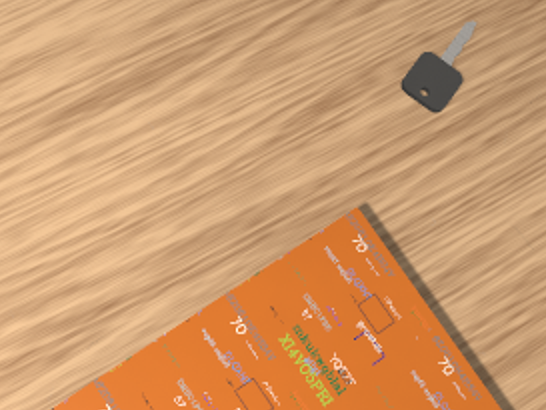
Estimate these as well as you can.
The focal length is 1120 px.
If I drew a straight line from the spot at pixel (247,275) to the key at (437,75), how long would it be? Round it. 12 cm
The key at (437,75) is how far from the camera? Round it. Maybe 48 cm.
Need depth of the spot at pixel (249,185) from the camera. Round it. Maybe 46 cm.
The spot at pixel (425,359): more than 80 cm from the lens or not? No.
